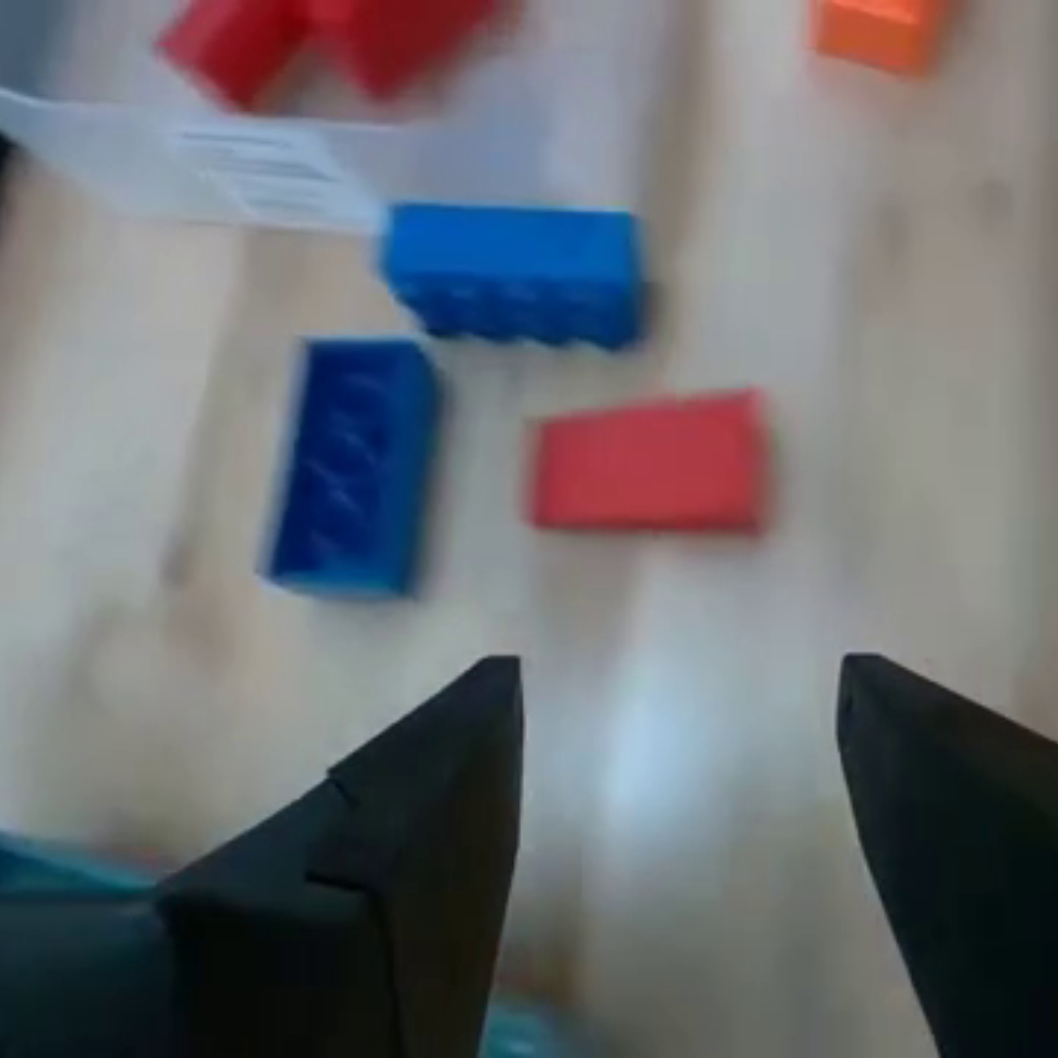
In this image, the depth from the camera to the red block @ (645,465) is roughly 0.231 m.
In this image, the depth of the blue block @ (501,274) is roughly 0.232 m.
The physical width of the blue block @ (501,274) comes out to 0.034 m.
